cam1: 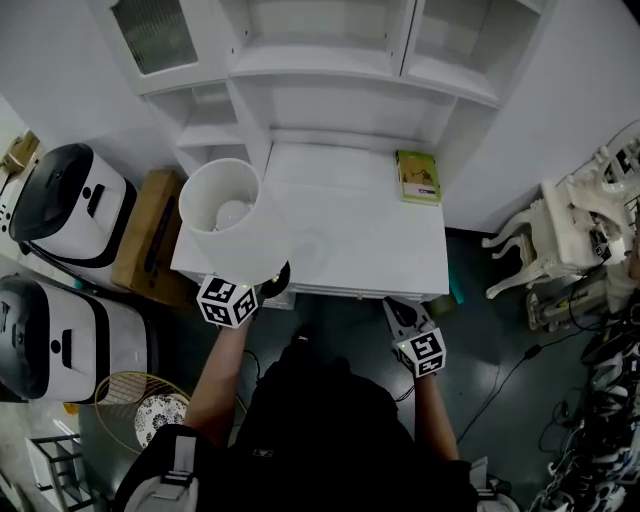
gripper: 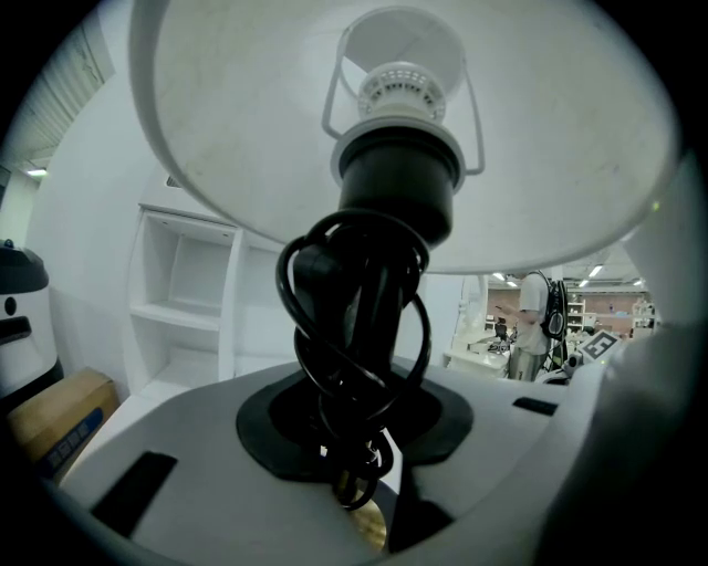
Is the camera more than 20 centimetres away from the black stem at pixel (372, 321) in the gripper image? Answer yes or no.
No

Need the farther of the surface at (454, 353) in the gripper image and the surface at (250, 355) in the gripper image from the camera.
The surface at (454, 353) in the gripper image

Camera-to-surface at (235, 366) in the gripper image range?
49.6 centimetres

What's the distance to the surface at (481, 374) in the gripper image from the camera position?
89.7 centimetres

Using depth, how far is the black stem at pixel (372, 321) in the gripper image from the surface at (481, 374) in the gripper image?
135.2 centimetres

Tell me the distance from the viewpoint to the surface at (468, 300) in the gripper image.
132.4 centimetres

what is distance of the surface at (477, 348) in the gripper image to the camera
112.1 centimetres

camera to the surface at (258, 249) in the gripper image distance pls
57.7 centimetres

